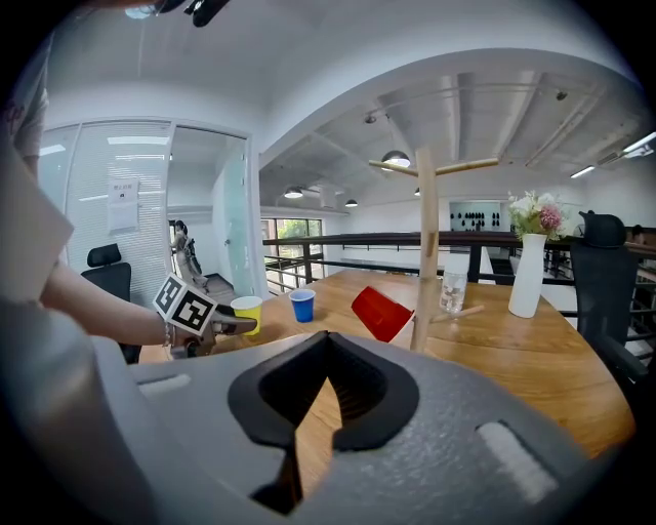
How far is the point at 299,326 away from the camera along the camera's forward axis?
1.254 ft

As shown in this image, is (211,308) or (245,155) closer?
(211,308)

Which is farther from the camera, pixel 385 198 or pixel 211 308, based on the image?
pixel 385 198

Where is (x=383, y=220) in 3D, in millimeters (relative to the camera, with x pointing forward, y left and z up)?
(6477, -2390, 1545)

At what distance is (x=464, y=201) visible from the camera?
4.631 metres

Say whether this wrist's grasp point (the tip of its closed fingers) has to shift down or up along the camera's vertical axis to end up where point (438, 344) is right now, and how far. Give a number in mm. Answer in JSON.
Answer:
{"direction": "down", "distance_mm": 136}

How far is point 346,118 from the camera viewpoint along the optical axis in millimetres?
2525

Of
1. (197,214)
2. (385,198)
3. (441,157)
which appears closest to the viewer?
(197,214)

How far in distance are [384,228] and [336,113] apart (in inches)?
231.91

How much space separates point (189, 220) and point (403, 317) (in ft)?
14.931

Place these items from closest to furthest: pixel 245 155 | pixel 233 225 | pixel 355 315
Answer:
pixel 355 315 < pixel 245 155 < pixel 233 225

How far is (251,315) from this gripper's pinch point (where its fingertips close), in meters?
0.265

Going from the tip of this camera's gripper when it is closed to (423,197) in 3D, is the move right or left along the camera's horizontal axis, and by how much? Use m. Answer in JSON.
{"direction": "right", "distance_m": 0.113}

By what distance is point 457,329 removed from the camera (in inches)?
11.41

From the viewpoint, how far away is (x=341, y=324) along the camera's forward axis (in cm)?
38.5

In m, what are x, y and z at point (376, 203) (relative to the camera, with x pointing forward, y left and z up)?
(6.402, -2.066, 2.305)

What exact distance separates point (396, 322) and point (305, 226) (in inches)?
270.44

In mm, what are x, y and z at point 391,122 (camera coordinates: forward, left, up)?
(2569, -1326, 2885)

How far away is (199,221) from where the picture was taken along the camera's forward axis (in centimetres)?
311.5

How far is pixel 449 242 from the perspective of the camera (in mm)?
717

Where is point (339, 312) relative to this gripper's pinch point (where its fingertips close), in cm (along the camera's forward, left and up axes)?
(34.3, -3.8, -11.8)

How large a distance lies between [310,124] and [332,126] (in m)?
2.156

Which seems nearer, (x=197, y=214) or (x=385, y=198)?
(x=197, y=214)

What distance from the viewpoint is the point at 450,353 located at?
0.751 feet

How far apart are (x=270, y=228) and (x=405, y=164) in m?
4.775

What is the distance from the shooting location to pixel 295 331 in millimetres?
361

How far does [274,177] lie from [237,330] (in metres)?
4.949
